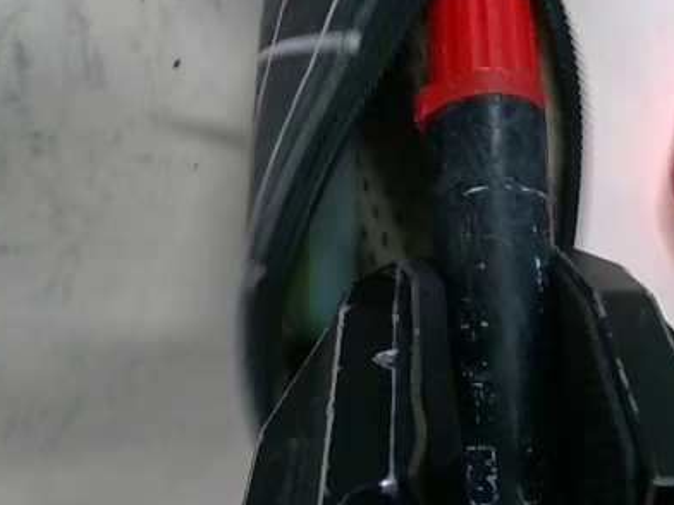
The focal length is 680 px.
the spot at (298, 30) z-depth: 0.11m
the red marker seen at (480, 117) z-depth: 0.09m
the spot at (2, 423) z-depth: 0.18m
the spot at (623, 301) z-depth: 0.08m
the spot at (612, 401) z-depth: 0.06m
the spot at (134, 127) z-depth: 0.19m
